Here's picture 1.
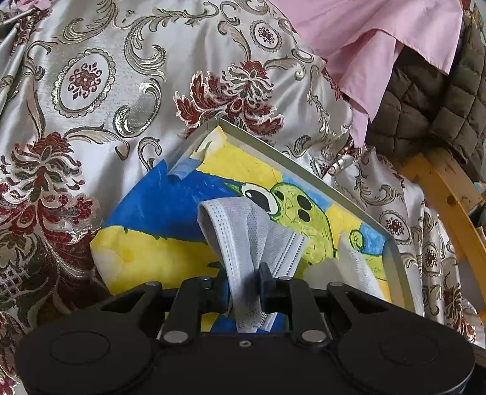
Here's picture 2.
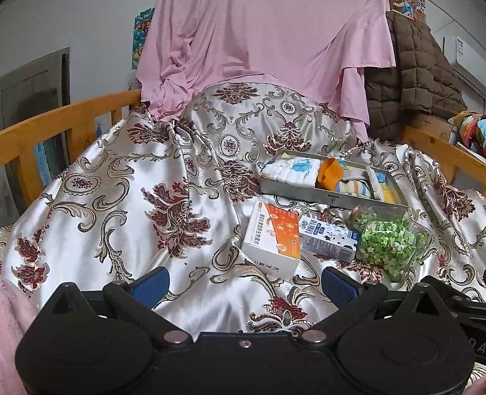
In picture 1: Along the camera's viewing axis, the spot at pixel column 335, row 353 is 1.9 in out.
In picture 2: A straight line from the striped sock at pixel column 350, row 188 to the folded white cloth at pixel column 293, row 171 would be 5.3 in long.
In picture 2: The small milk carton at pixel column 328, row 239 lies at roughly 14.3 in from the camera.
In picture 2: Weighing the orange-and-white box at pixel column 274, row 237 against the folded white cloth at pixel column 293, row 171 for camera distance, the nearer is the orange-and-white box.
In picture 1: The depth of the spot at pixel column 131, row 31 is 8.1 in.
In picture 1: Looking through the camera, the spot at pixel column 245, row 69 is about 12.0 in away.
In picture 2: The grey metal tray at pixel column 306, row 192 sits 19.7 in from the camera.
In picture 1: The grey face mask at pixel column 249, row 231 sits 5.6 in from the camera.
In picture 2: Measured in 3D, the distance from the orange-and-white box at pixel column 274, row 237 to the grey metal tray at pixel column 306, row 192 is 8.7 in.
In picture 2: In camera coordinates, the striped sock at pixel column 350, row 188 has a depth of 19.4 in.
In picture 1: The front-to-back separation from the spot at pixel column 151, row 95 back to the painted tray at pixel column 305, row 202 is 3.2 in.
